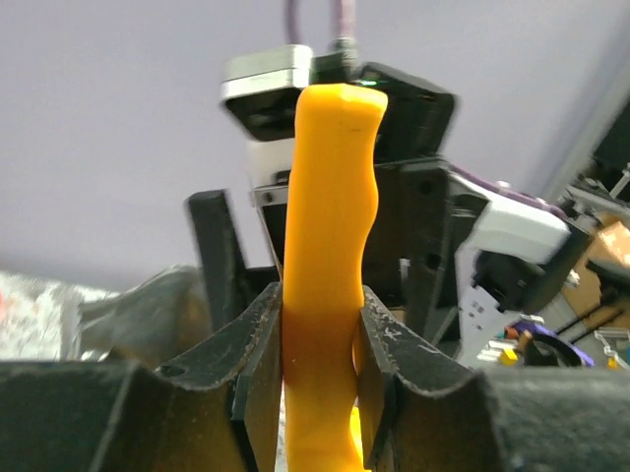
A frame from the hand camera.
Is pixel (475,222) more distant from the camera than 0.1 m?
1: Yes
2: No
1: Yes
depth from camera for pixel (610,91)
1: 0.34 m
2: 0.71 m
2: 0.71 m
From where this photo was taken, how far away is pixel (393,32)?
1: 0.65 m
2: 1.13 m
1: 0.65 m
